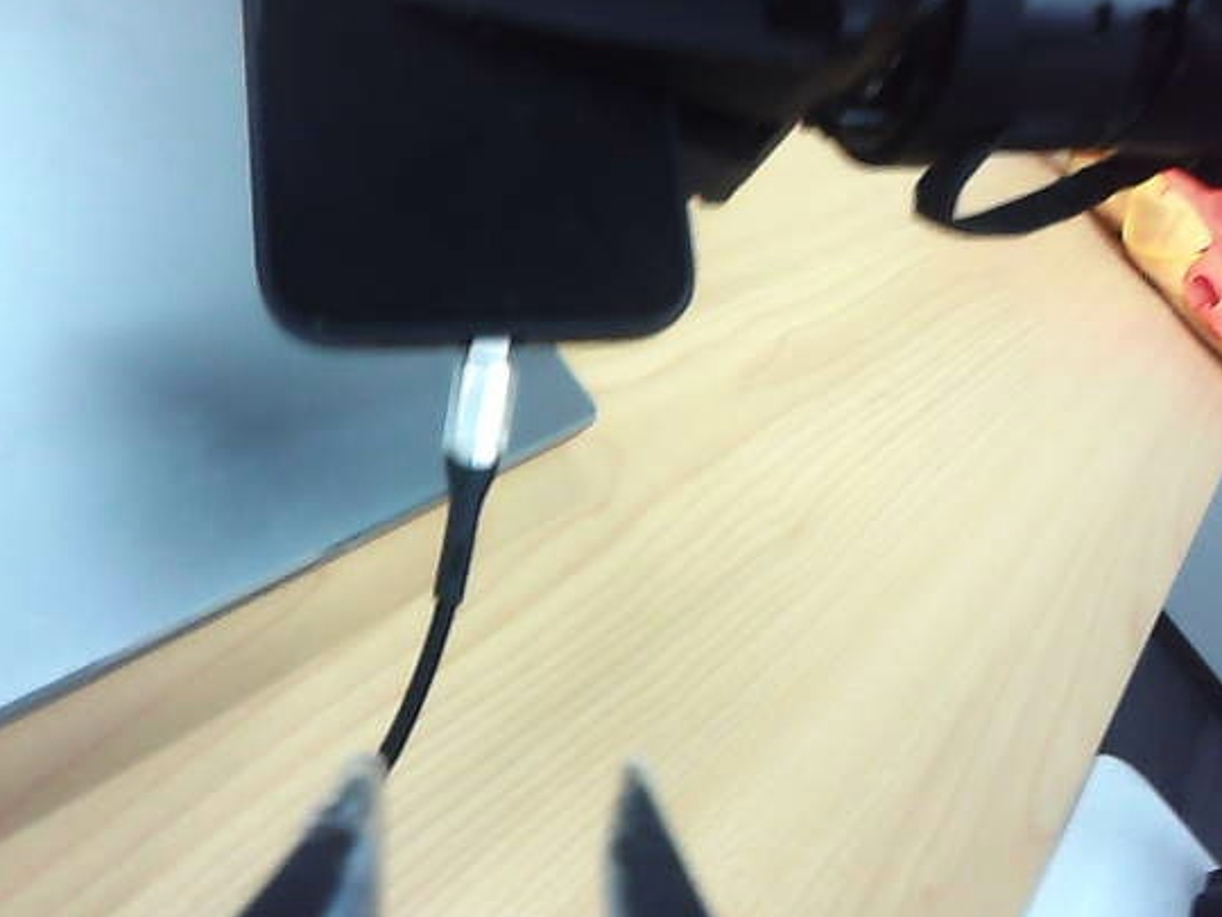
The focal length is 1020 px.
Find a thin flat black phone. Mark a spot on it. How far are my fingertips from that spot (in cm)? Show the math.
Where the fingertips would meet: at (493, 808), depth: about 9.5 cm
Thin flat black phone: at (453, 78), depth: about 18.9 cm
Forward = object depth - fingertip depth = 18.9 - 9.5 = 9.4 cm
Right of the fingertips: about -1.7 cm
Down from the fingertips: about -9.7 cm
Distance = sqrt(forward^2 + right^2 + down^2) = sqrt(9.4^2 + (-1.7)^2 + (-9.7)^2) = 13.6 cm
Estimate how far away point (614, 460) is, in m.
0.333
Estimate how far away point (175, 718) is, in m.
0.213
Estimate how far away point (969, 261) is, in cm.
59.8
